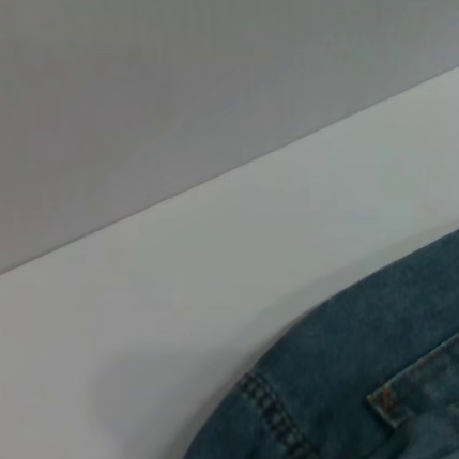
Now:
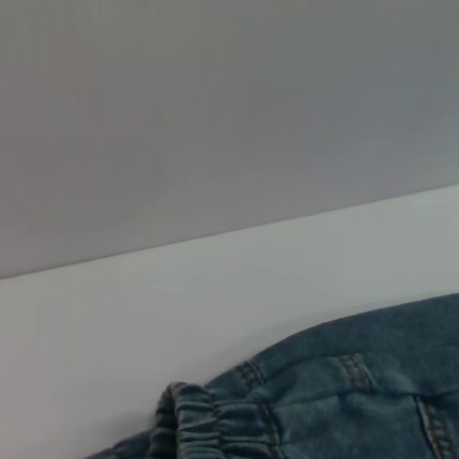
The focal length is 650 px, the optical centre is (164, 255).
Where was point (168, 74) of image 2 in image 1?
[65, 37]
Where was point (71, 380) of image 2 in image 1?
[39, 407]
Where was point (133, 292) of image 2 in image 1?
[92, 286]
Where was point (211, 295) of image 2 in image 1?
[180, 272]
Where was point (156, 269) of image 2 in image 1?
[114, 252]
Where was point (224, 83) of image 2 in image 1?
[138, 32]
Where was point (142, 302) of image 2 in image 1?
[104, 296]
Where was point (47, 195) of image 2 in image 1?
out of view
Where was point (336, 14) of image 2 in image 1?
out of view
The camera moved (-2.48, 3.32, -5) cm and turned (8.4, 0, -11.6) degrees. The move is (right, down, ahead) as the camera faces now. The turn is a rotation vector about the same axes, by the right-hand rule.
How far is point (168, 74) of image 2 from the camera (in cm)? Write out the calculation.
Match in image 1: (65, 37)
Lens distortion: small
Corrected for the turn = (65, 37) rotated by (-8.4, 0, 11.6) degrees = (104, 124)
Disparity in x = 104 - 168 = -64 px
Pixels from centre = 104 - 164 = -60 px
Depth = (focal length * move right - pixels from centre * move ahead) / disparity = (650 * (-2.48) - (-60) * (-5)) / (-64) = (-1612 - 300) / (-64) = -1912 / (-64) = 29.9 cm
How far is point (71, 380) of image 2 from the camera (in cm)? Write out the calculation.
Match in image 1: (39, 407)
Lens distortion: small
Corrected for the turn = (39, 407) rotated by (-8.4, 0, 11.6) degrees = (-6, 481)
Disparity in y = 481 - 380 = 101 px
Pixels from centre = 481 - 255 = 226 px
Depth = (focal length * move down - pixels from centre * move ahead) / disparity = (650 * 3.32 - 226 * (-5)) / 101 = (2158 - (-1130)) / 101 = 3288 / 101 = 32.6 cm
